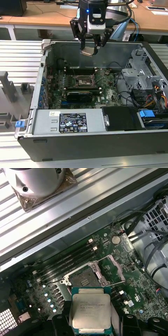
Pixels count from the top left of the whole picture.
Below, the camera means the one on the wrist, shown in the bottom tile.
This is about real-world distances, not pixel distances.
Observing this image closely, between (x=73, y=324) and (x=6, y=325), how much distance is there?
182mm

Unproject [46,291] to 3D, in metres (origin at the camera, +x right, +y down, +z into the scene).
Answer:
(-0.088, 0.093, 0.325)

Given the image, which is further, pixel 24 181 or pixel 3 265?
pixel 24 181

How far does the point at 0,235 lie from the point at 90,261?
9.68 inches

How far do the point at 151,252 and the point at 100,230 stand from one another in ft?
0.41

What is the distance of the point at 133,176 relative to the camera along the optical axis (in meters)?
0.36

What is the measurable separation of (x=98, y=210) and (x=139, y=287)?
0.22 metres

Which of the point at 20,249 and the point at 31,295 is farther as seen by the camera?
the point at 31,295

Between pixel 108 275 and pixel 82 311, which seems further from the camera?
pixel 108 275

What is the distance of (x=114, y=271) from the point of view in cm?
32.7

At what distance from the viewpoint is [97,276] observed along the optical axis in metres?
0.32

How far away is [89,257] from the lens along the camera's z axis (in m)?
0.33

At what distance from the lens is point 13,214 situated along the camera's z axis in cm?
36.9

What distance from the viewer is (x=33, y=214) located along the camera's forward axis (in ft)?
1.20

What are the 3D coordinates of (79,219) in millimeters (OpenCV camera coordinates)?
(-6, -43, 188)

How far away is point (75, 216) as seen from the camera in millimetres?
187

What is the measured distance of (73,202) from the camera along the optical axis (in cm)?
36.5

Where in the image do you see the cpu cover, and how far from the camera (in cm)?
[117, 267], 32.6 cm
